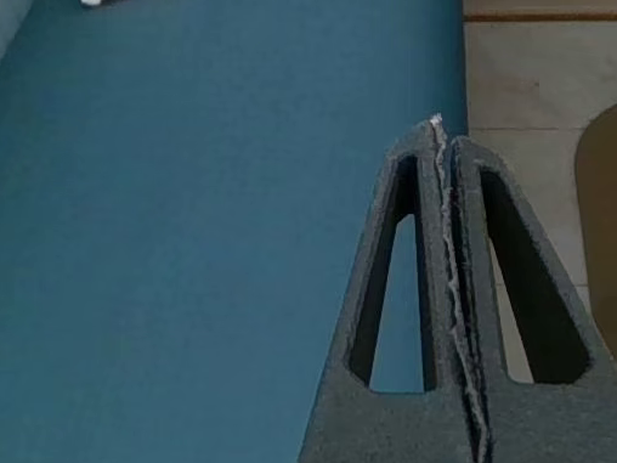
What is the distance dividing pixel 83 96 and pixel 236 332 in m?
0.375

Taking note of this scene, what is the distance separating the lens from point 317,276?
27.19 inches

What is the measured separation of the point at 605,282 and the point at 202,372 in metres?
0.823

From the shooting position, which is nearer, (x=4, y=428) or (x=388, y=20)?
(x=4, y=428)

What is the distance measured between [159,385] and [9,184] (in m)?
0.305

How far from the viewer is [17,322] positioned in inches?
27.77

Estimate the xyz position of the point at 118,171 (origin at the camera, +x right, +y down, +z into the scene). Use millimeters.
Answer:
(-188, -61, 806)

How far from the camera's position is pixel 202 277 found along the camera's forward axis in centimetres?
70.8

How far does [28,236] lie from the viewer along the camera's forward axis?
0.768m

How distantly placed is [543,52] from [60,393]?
134.4 cm

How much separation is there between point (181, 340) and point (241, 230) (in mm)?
122

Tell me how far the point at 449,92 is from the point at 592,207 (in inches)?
25.00

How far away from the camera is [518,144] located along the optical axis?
1521 millimetres

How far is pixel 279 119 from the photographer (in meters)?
0.825

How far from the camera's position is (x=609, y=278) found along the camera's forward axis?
1.251 meters

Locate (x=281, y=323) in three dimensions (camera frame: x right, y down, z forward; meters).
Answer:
(-0.021, 0.075, 0.665)

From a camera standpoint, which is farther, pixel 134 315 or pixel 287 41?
pixel 287 41

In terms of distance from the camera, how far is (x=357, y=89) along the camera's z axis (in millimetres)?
838

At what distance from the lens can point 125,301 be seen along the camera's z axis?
0.702m

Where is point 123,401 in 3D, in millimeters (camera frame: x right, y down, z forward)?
(-143, 131, 641)

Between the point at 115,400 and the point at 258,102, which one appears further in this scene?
the point at 258,102
